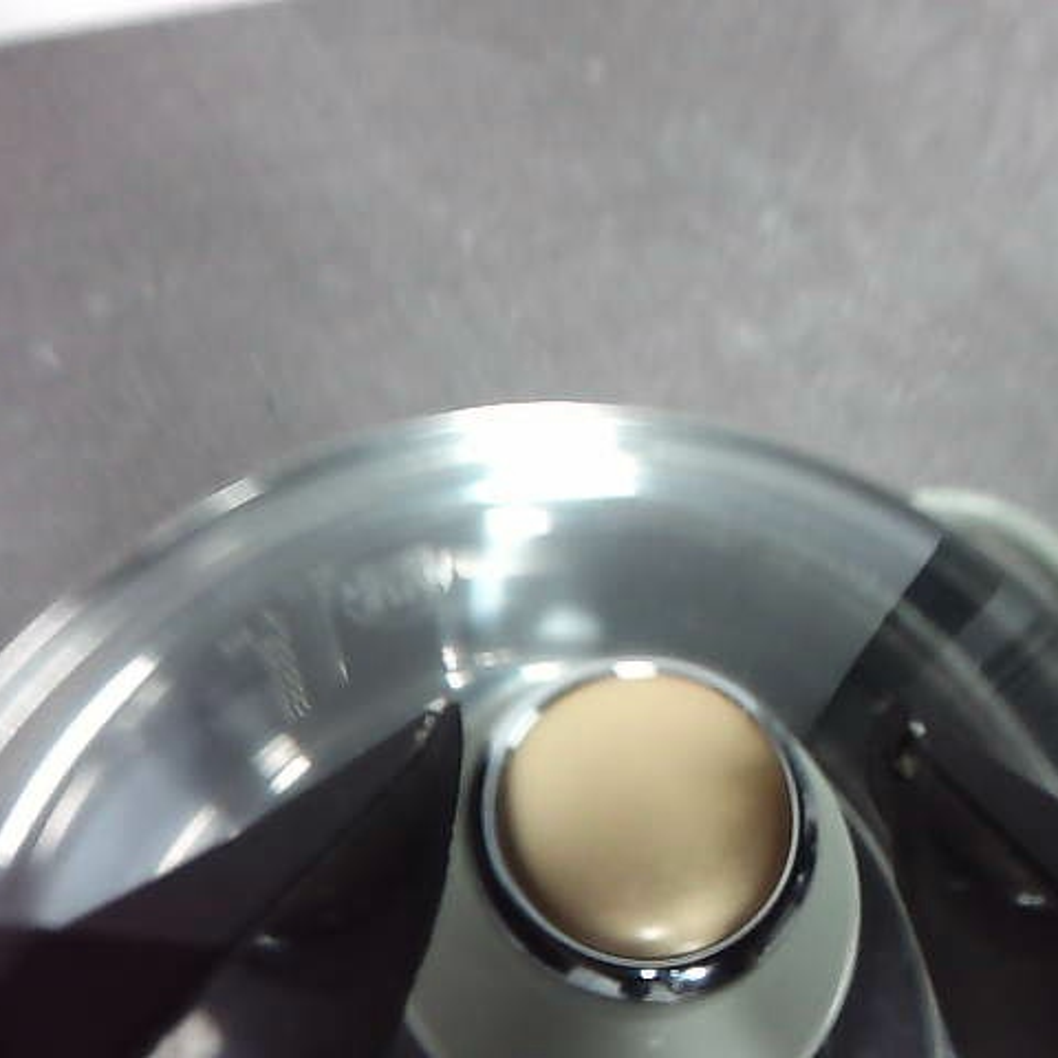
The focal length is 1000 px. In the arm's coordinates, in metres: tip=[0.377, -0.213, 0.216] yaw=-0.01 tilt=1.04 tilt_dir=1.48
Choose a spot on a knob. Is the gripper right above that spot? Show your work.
Knob: at (646, 816)
Spot straight below the gripper: (666, 741)
Offset right in the image ≈ -0.003 m
Offset up in the image ≈ -0.011 m
Image right, in the arm's axes = (cos(yaw), sin(yaw)) = (cos(-0.01), sin(-0.01)) = (1.000, -0.010)
Image up, in the arm's axes = (-sin(yaw), cos(yaw)) = (0.010, 1.000)
Move = offset right × image right + offset up × image up = -0.003 × (1.000, -0.010) + (-0.011) × (0.010, 1.000) = (-0.003, -0.011) m
Target = tip + move = (0.377, -0.213) + (-0.003, -0.011) = (0.374, -0.224) m
Distance to move = √((-0.003)² + (-0.011)²) = 0.011 m
Lined up (within 0.02 m)? 0.011 < 0.02, so yes
